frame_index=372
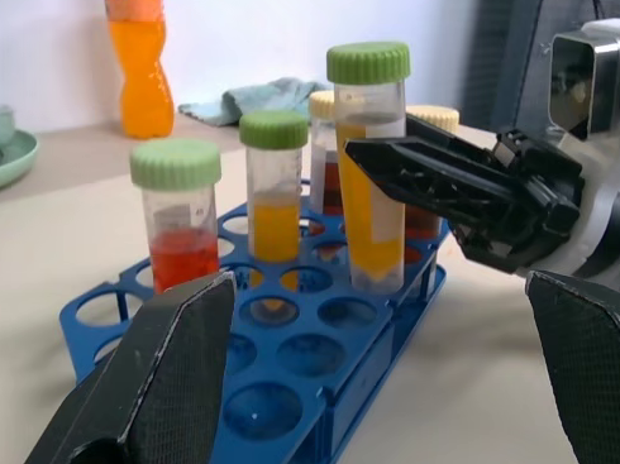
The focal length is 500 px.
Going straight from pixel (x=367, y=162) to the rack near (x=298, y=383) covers 9 centimetres.
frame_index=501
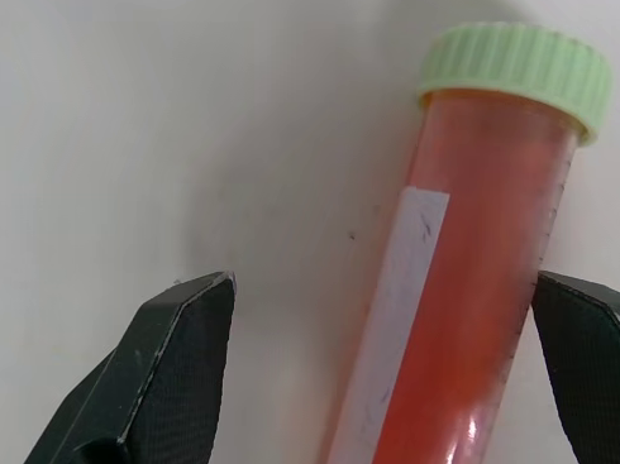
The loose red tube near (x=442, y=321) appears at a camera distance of 9 centimetres.
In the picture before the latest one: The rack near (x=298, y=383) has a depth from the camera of 18 centimetres.
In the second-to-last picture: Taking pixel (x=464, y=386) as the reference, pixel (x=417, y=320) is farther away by 5 centimetres.
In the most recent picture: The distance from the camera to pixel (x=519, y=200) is 9 centimetres.
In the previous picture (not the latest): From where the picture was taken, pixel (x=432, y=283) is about 31 centimetres away.
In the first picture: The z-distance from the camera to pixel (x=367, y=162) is 21 centimetres.
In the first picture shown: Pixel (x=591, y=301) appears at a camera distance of 8 centimetres.
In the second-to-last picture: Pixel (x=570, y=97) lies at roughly 20 centimetres from the camera.
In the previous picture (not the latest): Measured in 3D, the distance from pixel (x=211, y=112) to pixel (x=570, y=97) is 55 centimetres.
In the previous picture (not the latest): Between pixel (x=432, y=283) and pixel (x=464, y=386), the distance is 9 centimetres.
